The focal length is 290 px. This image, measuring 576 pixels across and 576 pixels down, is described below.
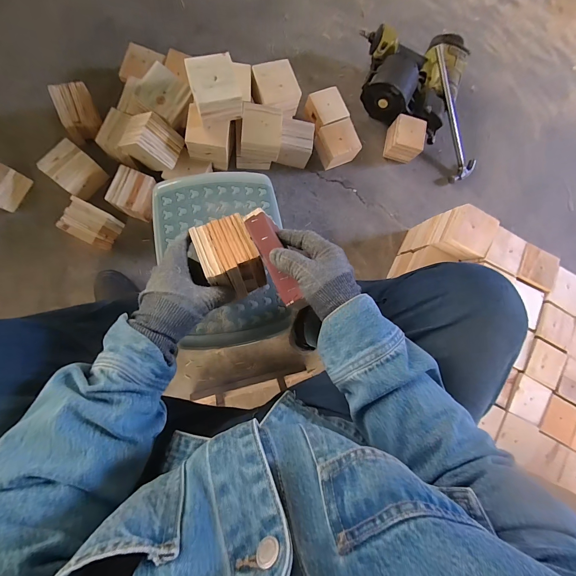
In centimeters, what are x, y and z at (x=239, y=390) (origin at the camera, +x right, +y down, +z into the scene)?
(-12.8, 27.1, 77.6)

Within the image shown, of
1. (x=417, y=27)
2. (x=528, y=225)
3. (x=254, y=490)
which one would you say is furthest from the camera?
(x=528, y=225)

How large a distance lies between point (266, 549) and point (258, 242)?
32.5cm

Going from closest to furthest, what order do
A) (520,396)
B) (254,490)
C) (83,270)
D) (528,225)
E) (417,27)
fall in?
(254,490)
(520,396)
(83,270)
(417,27)
(528,225)

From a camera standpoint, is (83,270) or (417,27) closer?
(83,270)

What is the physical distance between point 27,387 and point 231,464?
23.5 centimetres

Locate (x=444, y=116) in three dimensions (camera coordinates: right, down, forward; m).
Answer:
(0.460, -0.504, 0.866)

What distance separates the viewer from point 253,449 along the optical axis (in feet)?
0.78

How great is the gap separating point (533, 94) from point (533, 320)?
0.83 metres

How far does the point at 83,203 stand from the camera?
689mm

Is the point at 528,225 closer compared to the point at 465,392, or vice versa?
the point at 465,392

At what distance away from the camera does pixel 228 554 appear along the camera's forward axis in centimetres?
18.8

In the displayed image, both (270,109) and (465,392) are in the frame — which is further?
(270,109)

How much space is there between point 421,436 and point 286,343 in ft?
1.71

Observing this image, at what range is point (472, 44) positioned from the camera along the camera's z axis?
3.155 ft

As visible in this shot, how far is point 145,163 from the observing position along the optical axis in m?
0.72

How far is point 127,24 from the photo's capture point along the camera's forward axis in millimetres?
838

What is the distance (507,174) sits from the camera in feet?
3.24

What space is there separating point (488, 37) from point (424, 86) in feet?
1.22

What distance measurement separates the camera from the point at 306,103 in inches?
32.63

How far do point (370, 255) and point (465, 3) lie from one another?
936 mm

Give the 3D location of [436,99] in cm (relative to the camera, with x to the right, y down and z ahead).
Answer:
(42.5, -54.1, 84.4)

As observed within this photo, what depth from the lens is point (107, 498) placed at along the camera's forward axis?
0.868 ft
